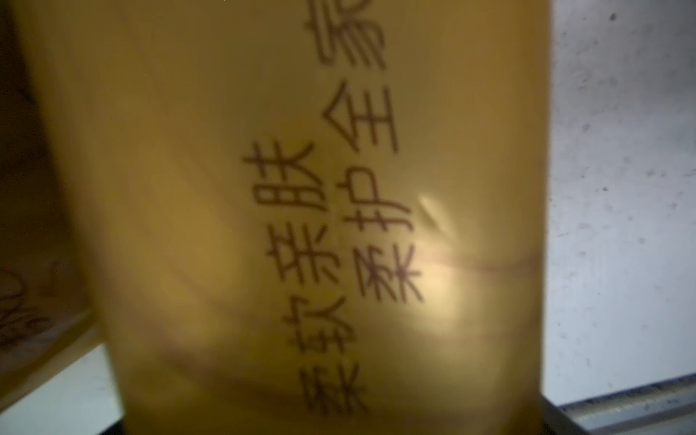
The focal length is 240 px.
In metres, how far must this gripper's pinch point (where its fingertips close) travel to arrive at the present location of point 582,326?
0.130

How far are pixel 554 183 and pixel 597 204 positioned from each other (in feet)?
0.086

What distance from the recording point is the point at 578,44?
0.351ft

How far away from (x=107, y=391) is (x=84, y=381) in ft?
0.034

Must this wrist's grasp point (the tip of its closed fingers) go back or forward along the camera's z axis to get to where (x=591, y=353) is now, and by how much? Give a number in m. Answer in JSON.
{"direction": "forward", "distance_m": 0.037}

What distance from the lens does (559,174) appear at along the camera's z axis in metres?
0.115

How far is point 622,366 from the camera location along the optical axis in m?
0.135

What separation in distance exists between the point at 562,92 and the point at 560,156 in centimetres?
2.6

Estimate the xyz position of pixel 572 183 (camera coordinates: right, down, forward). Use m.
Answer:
(0.108, -0.015, 0.117)

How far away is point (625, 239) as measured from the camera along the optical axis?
12.3 centimetres

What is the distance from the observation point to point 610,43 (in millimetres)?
108

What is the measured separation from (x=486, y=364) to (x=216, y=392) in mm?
58

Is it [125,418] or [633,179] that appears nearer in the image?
[125,418]

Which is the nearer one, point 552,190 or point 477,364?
point 477,364

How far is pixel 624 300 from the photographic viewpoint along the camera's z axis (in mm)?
129

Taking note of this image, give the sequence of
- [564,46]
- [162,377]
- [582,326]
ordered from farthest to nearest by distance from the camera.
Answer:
[582,326]
[564,46]
[162,377]

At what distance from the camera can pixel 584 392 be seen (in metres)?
0.135

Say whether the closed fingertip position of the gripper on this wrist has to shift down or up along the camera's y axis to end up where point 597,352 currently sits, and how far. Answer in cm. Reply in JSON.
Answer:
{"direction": "down", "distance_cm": 1.9}

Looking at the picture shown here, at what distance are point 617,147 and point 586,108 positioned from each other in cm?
2.5

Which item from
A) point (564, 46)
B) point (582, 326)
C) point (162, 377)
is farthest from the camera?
point (582, 326)

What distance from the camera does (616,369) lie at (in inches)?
5.31

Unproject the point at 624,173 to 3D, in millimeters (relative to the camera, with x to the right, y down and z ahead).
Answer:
(136, -20, 118)

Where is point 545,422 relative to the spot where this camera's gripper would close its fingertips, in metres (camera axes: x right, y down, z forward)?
(0.048, -0.004, -0.036)

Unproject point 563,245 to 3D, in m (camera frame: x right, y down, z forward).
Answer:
(0.108, 0.014, 0.121)

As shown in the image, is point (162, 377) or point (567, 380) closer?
point (162, 377)

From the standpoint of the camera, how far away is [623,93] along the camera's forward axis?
112 millimetres
